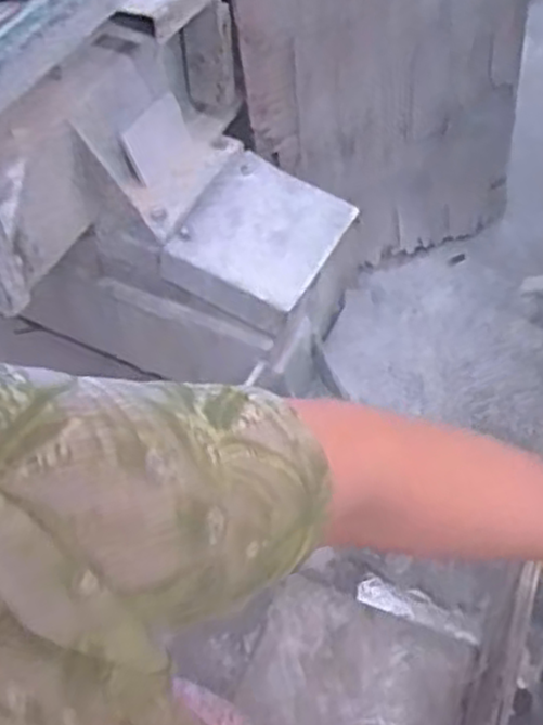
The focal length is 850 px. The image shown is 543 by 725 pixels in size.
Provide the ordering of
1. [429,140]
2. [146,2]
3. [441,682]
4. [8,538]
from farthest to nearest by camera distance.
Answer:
[429,140]
[441,682]
[146,2]
[8,538]

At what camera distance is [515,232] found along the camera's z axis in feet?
5.98

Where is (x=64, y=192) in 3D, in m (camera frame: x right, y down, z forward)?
(-0.299, -0.248, 1.243)

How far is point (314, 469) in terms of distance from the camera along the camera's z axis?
0.33 metres

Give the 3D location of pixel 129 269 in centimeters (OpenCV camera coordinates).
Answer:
(-22.4, -14.9, 135.9)

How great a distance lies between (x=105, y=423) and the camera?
0.25m

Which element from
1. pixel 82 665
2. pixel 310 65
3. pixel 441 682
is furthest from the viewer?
pixel 310 65

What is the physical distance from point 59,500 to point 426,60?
59.16 inches

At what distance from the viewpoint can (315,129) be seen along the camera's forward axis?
5.247 ft

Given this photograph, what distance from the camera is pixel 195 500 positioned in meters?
0.27

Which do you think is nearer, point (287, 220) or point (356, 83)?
point (287, 220)

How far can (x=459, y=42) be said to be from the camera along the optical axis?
153.9cm

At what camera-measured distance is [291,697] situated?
4.216ft

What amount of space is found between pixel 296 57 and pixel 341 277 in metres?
0.47

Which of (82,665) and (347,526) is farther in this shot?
(347,526)

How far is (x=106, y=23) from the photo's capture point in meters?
1.16

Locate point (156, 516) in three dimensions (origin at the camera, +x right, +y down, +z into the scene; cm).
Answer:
(-3.4, 4.5, 25.7)

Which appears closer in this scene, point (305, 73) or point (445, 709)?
point (445, 709)

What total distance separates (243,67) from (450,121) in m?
0.47

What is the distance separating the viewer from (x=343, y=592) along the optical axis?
140.3 centimetres

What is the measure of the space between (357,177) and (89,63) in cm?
63.8

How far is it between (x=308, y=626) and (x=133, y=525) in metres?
1.17

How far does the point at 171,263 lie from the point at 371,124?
0.56 metres
